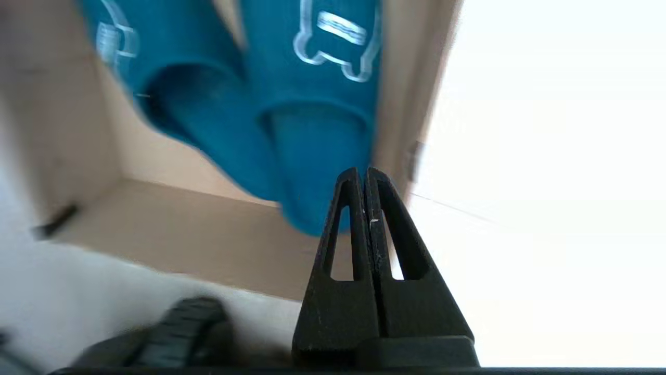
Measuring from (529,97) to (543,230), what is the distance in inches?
5.70

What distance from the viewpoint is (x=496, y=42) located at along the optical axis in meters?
0.26

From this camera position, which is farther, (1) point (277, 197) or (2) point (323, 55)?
(1) point (277, 197)

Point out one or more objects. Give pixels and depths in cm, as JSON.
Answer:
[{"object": "shoes", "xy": [317, 121], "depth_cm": 28.1}]

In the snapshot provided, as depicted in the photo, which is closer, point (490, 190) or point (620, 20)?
point (620, 20)

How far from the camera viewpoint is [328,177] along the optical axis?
0.31 meters

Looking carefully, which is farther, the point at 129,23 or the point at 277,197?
the point at 277,197

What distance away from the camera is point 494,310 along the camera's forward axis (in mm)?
408

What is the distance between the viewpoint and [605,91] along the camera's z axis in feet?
0.87

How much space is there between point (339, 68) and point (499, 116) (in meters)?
0.15

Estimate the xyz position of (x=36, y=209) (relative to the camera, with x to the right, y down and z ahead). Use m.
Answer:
(-0.278, 0.019, 0.309)

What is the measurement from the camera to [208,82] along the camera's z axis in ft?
1.01

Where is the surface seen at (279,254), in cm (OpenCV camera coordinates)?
(-5.3, 6.3, 32.2)

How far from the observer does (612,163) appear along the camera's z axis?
29.6 centimetres

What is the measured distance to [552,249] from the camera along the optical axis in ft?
1.16

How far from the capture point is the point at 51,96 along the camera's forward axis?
306 mm

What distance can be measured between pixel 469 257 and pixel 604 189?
5.59 inches

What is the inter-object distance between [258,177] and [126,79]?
142mm
